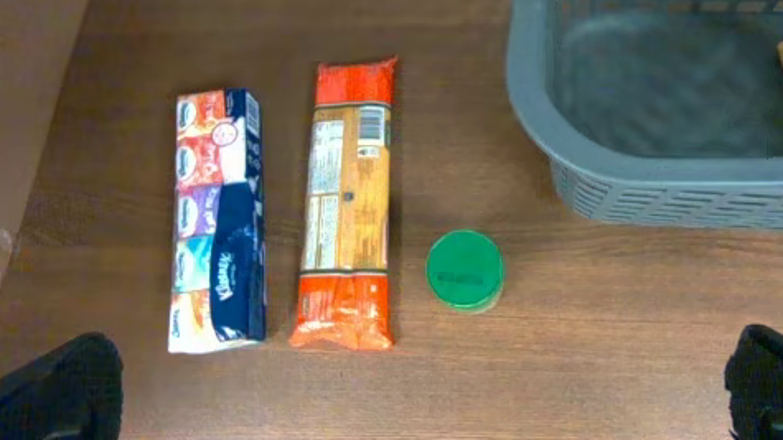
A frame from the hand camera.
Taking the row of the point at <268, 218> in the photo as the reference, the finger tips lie below it.
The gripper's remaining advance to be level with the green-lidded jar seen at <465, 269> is 30 centimetres.
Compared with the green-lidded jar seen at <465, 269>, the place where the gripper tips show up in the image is lower.
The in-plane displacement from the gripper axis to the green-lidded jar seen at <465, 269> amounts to 1 centimetre to the right and 20 centimetres down.
